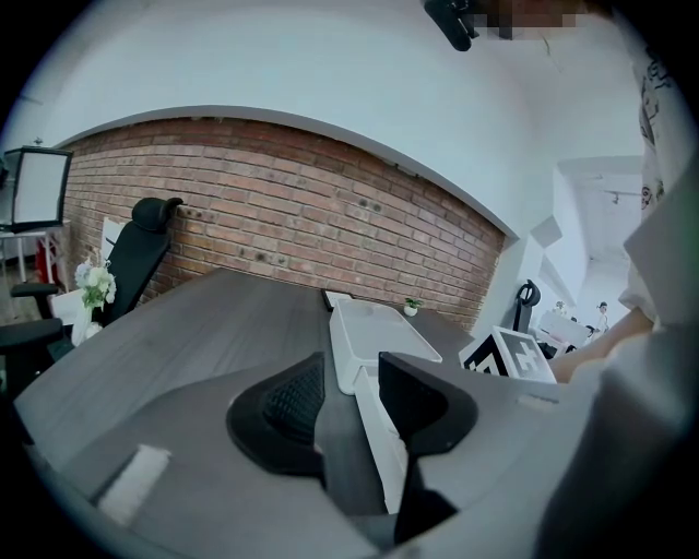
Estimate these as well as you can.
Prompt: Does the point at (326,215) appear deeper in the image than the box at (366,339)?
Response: yes

